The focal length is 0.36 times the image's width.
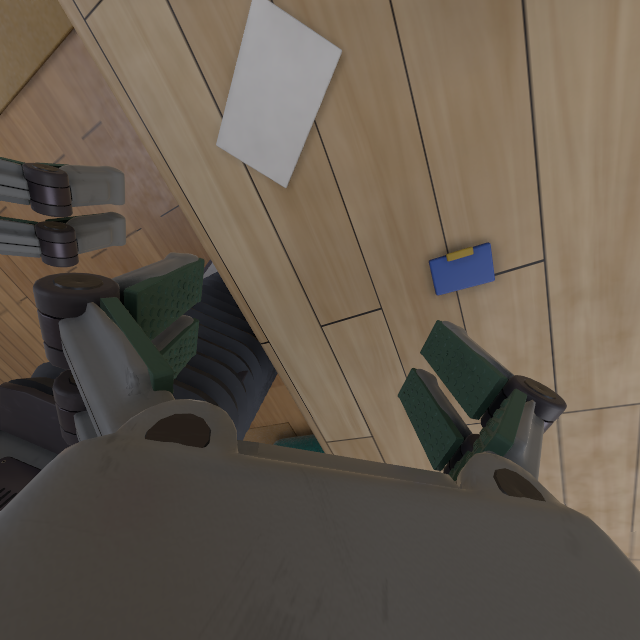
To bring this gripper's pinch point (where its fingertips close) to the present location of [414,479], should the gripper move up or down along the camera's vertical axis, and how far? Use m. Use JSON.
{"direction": "down", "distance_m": 0.019}

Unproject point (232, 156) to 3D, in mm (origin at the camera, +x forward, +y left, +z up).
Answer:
(318, 110, 205)

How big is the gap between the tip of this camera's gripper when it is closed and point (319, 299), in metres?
0.26

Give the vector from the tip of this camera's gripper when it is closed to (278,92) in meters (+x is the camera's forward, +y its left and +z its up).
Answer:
(0.149, 0.043, 0.257)

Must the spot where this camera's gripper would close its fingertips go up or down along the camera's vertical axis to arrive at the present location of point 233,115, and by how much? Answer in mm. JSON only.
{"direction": "up", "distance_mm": 247}

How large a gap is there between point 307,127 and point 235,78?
9.3 cm

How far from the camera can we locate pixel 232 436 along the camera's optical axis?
0.04 m

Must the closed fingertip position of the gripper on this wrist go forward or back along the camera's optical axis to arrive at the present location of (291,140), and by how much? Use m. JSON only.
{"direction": "forward", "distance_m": 0.167}

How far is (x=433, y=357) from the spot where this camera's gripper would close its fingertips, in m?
0.06

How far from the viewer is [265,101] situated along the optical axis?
0.28 metres

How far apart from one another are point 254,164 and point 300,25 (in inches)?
5.21

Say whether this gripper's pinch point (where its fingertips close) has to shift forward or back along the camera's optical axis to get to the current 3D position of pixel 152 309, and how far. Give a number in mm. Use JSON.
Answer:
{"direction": "back", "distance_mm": 51}

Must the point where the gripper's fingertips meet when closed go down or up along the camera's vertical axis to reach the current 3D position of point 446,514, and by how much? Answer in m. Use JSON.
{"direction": "down", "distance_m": 0.018}

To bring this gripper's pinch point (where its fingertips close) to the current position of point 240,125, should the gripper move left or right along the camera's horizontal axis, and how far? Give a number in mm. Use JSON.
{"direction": "left", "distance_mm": 91}

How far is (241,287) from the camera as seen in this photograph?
402mm

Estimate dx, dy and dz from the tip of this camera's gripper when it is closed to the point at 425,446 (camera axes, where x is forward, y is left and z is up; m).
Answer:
(-0.015, -0.050, -0.049)

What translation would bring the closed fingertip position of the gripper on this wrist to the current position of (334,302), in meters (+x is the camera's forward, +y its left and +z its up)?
(0.254, -0.025, 0.035)

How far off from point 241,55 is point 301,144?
4.00 inches

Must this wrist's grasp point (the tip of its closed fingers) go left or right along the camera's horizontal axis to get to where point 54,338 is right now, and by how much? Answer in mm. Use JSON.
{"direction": "left", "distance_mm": 62}

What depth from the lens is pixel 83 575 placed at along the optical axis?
0.02 meters
